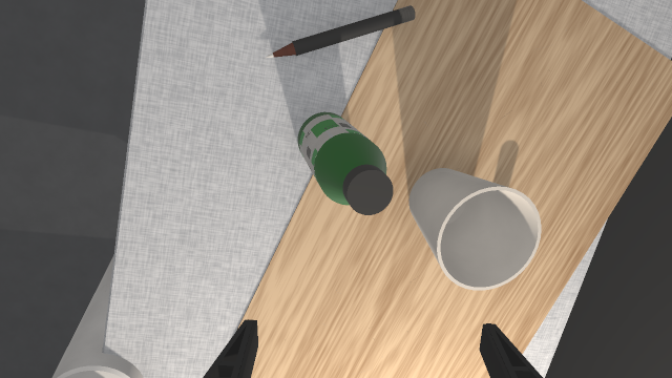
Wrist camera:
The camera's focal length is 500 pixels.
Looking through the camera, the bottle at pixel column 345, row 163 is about 33.1cm away.
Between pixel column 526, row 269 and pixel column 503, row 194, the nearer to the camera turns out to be pixel column 503, row 194.
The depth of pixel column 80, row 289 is 142.4cm.
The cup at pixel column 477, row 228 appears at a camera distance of 48.2cm.
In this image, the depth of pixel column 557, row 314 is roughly 58.2cm.
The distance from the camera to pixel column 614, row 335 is 88.5cm.
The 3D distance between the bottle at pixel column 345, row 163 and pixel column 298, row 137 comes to 13.0cm.
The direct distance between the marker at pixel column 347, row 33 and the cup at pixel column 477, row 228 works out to 22.0cm.
